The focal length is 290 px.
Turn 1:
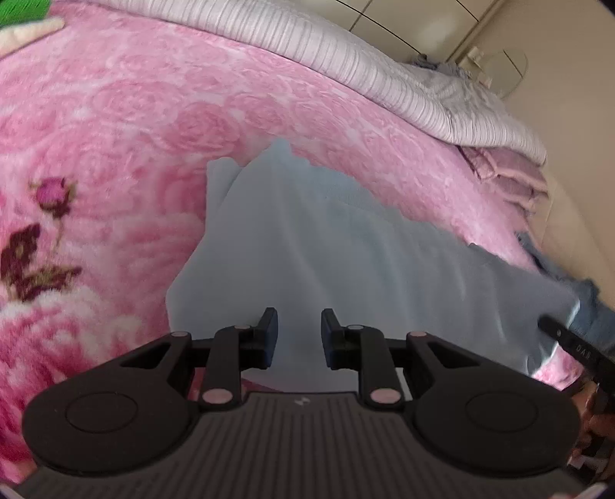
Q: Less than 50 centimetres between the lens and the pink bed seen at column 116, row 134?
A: Yep.
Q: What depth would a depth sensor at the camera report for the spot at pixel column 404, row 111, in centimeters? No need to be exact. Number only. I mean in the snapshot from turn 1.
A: 71
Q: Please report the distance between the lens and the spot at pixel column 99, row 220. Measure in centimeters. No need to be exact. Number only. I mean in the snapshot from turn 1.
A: 17
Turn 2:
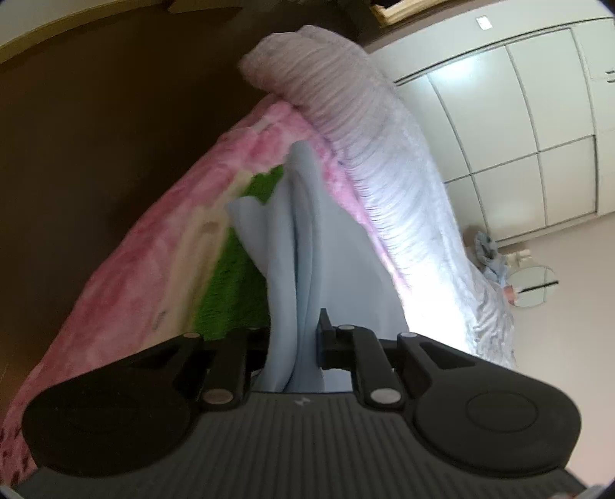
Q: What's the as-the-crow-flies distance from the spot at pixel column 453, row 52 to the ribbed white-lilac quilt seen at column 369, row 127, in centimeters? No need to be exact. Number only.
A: 145
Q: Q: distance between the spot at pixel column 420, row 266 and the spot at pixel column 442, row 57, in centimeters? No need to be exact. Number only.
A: 152
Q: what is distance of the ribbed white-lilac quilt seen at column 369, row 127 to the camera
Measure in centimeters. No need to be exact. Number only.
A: 57
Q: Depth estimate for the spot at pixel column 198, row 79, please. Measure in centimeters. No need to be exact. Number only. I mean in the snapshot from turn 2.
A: 120
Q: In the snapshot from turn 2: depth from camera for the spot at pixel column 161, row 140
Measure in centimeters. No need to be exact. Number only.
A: 101
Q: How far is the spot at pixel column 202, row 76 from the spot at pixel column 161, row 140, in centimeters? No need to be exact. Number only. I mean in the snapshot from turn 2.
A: 51
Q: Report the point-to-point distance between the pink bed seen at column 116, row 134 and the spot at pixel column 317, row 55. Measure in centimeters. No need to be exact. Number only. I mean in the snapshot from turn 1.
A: 56
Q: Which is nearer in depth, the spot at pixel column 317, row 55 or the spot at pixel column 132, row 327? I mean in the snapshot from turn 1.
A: spot at pixel column 132, row 327
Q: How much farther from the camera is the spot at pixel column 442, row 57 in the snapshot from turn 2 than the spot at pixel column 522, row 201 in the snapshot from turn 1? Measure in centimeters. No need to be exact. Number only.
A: 44
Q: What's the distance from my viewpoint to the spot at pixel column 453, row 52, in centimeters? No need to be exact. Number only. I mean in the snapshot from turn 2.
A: 130
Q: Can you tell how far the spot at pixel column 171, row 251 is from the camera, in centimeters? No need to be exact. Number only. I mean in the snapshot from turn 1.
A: 19
